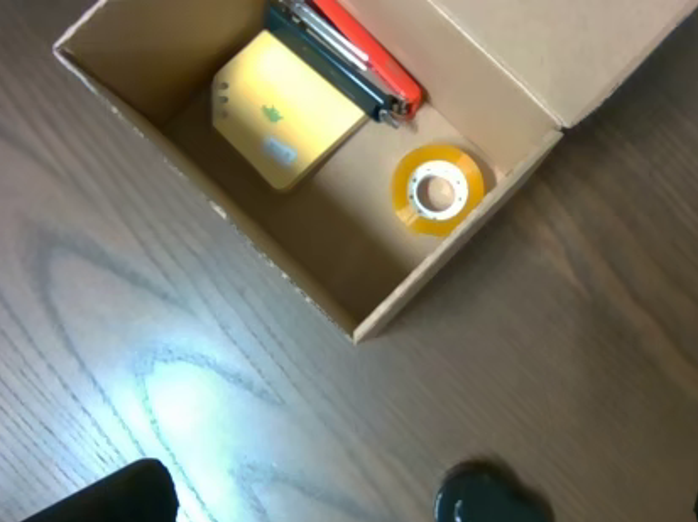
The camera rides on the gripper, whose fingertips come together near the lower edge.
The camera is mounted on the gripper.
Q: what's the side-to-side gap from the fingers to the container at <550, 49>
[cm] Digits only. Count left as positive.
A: -5.3
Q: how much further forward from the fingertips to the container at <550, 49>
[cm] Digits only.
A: 19.8
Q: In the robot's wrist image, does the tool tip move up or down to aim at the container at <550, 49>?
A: up
